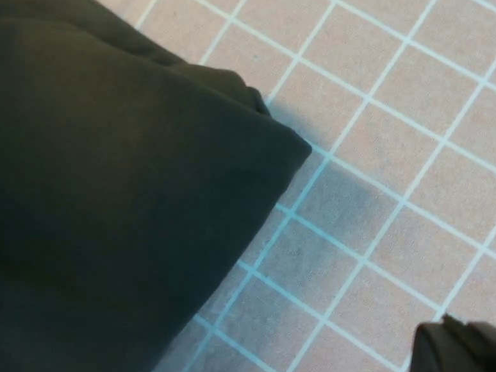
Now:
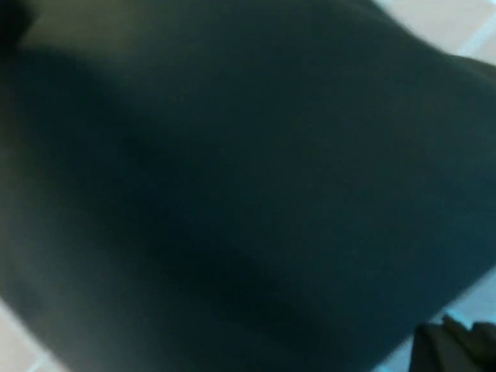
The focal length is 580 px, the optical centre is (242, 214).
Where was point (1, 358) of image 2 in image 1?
out of view
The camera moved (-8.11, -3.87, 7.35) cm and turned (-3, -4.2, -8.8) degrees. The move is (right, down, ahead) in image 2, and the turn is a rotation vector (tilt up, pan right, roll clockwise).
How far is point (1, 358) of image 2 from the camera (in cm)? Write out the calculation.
Match in image 1: out of view, so can't triangulate
Depth by eye: about 31.1 cm
